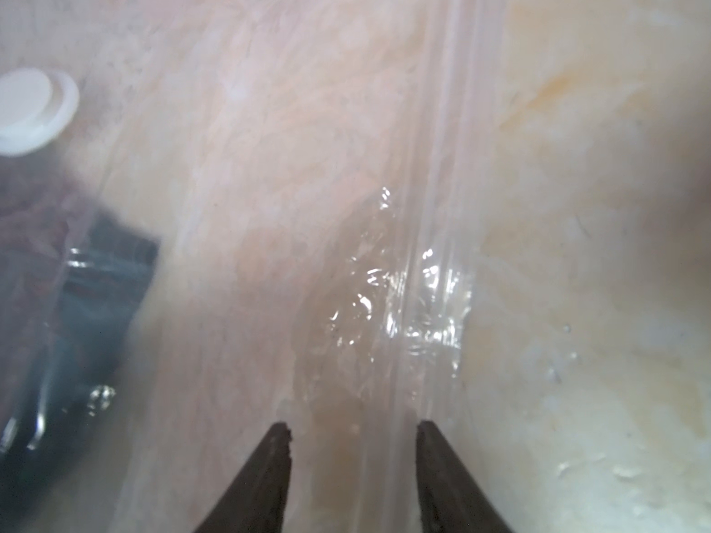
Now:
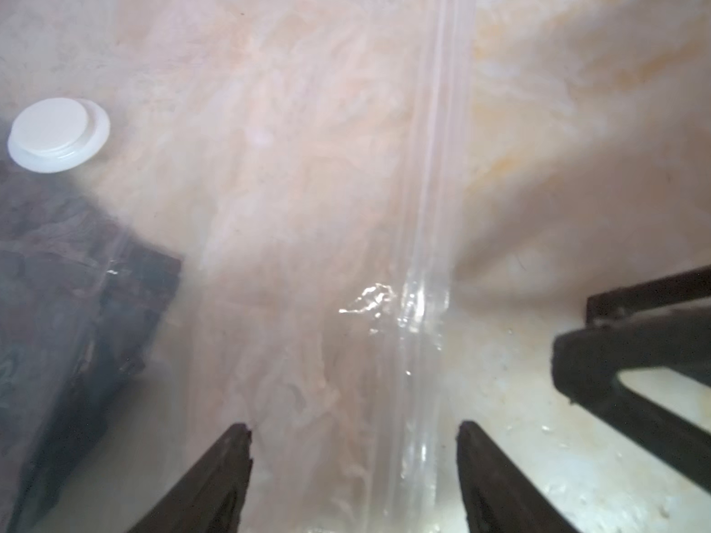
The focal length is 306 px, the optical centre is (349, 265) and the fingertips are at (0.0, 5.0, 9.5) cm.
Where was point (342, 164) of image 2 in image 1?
[335, 114]
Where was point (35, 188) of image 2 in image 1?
[8, 172]
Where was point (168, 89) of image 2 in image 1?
[144, 46]
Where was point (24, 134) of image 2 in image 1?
out of view
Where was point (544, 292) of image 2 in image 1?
[622, 268]
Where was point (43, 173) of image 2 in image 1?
[10, 154]
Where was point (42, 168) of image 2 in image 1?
[8, 149]
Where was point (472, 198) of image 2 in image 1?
[510, 139]
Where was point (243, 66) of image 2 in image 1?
[222, 9]
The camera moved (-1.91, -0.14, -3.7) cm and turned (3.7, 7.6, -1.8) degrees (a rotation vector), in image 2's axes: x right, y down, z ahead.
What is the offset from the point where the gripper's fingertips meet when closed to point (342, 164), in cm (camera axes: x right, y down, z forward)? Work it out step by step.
Same point in image 1: (335, 114)
Lens distortion: small
Corrected for the turn = (335, 114) rotated by (-3.7, -7.6, 1.8) degrees = (299, 135)
Disparity in x = 299 - 342 = -43 px
Pixels from centre = 299 - 349 = -50 px
Depth = (focal length * move right - pixels from centre * move ahead) / disparity = (306 * (-1.91) - (-50) * (-3.7)) / (-43) = (-584.46 - 185) / (-43) = -769.46 / (-43) = 17.9 cm
Right of the camera: about -0.4 cm
Down from the camera: about -5.6 cm
From the fingertips = (right, down, depth) - fingertips = (-0.4, -5.6, 17.9) - (0.0, 5.0, 9.5) = (-0.4, -10.6, 8.4) cm
Would closing now pinch that exact spot? no
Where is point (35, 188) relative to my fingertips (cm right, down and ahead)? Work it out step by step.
Same point in image 1: (8, 172)
Lens distortion: small
Corrected for the turn = (8, 172) rotated by (-3.7, -7.6, 1.8) degrees = (-87, 166)
Disparity in x = -87 - 35 = -122 px
Pixels from centre = -87 - 349 = -436 px
Depth = (focal length * move right - pixels from centre * move ahead) / disparity = (306 * (-1.91) - (-436) * (-3.7)) / (-122) = (-584.46 - 1613.2) / (-122) = -2197.66 / (-122) = 18.0 cm
Right of the camera: about -18.6 cm
Down from the camera: about -4.2 cm
From the fingertips = (right, down, depth) - fingertips = (-18.6, -4.2, 18.0) - (0.0, 5.0, 9.5) = (-18.6, -9.2, 8.5) cm
Would closing now pinch that exact spot? no
